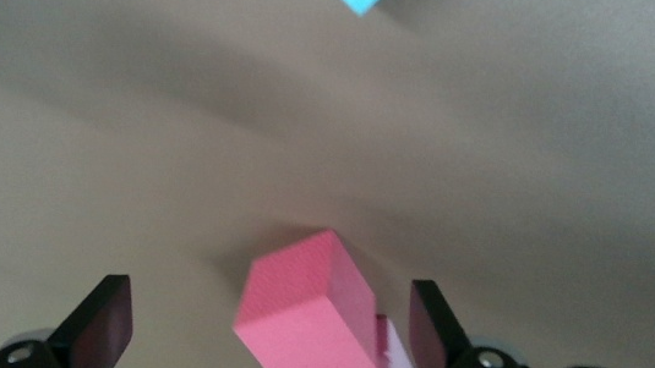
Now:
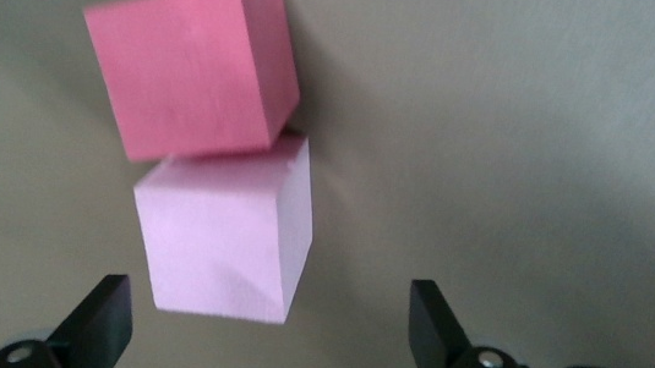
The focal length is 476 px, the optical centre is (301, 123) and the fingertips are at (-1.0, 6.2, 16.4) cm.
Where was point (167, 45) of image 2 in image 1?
[292, 334]
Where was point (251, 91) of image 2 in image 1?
[351, 340]
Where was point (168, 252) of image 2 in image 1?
out of view
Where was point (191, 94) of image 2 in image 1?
[316, 355]
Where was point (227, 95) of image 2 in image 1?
[337, 348]
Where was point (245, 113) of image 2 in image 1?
[351, 353]
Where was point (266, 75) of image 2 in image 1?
[354, 320]
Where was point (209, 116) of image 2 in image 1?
[331, 363]
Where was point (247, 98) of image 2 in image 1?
[352, 347]
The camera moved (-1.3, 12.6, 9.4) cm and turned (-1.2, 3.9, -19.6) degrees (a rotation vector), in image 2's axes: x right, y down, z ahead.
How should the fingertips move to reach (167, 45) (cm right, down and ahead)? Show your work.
In image 1: (292, 334)
Lens distortion: small
Without the rotation = (292, 334) rotated by (1.2, -3.9, 19.6) degrees = (192, 303)
Parallax in y = 303 - 45 = 258 px
Pixels from centre = 303 - 123 = 180 px
Depth = (focal length * move down - pixels from centre * move ahead) / parallax = (476 * 12.6 - 180 * 9.4) / 258 = (5997.6 - 1692) / 258 = 4305.6 / 258 = 16.7 cm
Right of the camera = (x - centre x) * depth / focal length = (167 - 301) * 16.7 / 476 = -4.7 cm
Down from the camera = (y - centre y) * depth / focal length = (45 - 123) * 16.7 / 476 = -2.7 cm
From the fingertips = (right, down, depth) - fingertips = (-4.7, -2.7, 16.7) - (-1.0, 6.2, 16.4) = (-3.7, -8.9, 0.3) cm
Between the fingers? no
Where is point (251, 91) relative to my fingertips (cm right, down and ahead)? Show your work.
In image 1: (351, 340)
Lens distortion: small
Without the rotation = (351, 340) rotated by (1.2, -3.9, 19.6) degrees = (246, 327)
Parallax in y = 327 - 91 = 236 px
Pixels from centre = 327 - 123 = 204 px
Depth = (focal length * move down - pixels from centre * move ahead) / parallax = (476 * 12.6 - 204 * 9.4) / 236 = (5997.6 - 1917.6) / 236 = 4080 / 236 = 17.3 cm
Right of the camera = (x - centre x) * depth / focal length = (251 - 301) * 17.3 / 476 = -1.8 cm
Down from the camera = (y - centre y) * depth / focal length = (91 - 123) * 17.3 / 476 = -1.2 cm
From the fingertips = (right, down, depth) - fingertips = (-1.8, -1.2, 17.3) - (-1.0, 6.2, 16.4) = (-0.8, -7.4, 0.9) cm
Between the fingers? no
